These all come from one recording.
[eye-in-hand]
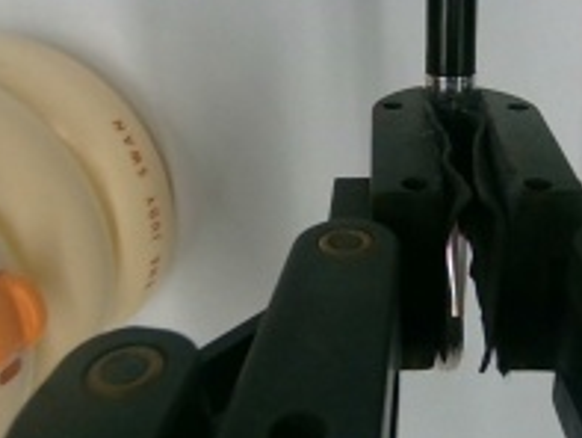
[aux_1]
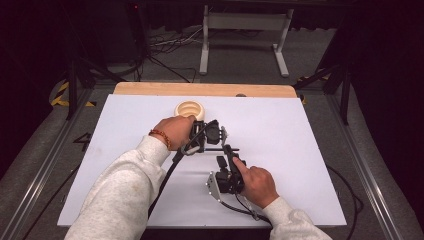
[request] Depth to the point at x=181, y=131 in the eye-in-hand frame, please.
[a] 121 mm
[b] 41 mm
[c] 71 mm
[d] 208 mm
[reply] [d] 208 mm
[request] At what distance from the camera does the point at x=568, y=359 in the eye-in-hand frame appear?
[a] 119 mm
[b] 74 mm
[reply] [b] 74 mm
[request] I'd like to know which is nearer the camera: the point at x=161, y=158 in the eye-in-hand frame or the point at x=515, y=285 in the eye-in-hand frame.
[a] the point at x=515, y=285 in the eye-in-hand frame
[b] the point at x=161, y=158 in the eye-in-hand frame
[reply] [a] the point at x=515, y=285 in the eye-in-hand frame
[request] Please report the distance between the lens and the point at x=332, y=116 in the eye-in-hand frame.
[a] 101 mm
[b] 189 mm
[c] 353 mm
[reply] [b] 189 mm
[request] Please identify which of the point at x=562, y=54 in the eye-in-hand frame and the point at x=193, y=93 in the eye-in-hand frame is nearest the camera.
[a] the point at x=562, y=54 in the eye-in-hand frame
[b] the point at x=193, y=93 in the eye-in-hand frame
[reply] [a] the point at x=562, y=54 in the eye-in-hand frame
